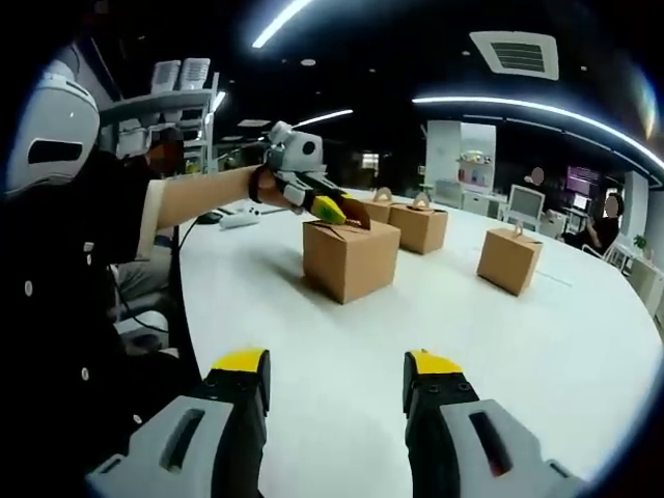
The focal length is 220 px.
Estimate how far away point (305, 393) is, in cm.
14.8
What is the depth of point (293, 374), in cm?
16.6
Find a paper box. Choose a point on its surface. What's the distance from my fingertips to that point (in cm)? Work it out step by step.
Where the fingertips would meet: at (354, 340), depth ≈ 12.8 cm
Paper box: at (422, 225), depth ≈ 40.6 cm
Ahead = object depth - fingertip depth = 40.6 - 12.8 = 27.8 cm
Right of the fingertips ≈ 15.8 cm
Down from the fingertips ≈ -10.5 cm
Distance = sqrt(ahead^2 + right^2 + down^2) = sqrt(27.8^2 + 15.8^2 + (-10.5)^2) = 33.7 cm
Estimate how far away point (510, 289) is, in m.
0.273
